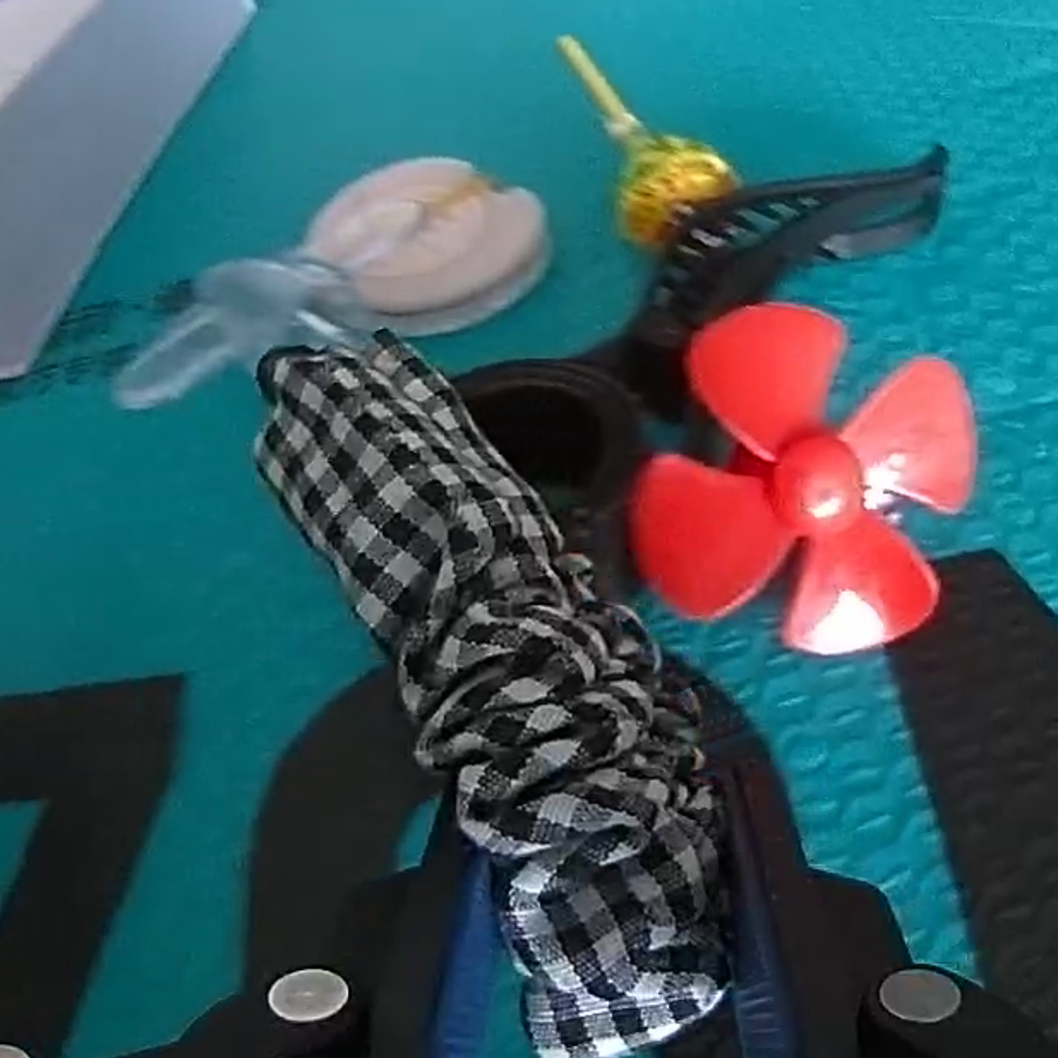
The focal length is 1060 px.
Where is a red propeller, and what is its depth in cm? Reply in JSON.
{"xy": [707, 530], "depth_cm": 14.9}
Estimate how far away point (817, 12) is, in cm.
29.0
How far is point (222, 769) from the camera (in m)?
0.16
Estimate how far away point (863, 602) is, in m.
0.15
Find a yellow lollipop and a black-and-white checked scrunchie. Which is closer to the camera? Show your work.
Yellow lollipop: at (669, 175), depth ≈ 20.8 cm
Black-and-white checked scrunchie: at (554, 724), depth ≈ 9.9 cm
Comparison: 9.9 < 20.8
Answer: black-and-white checked scrunchie
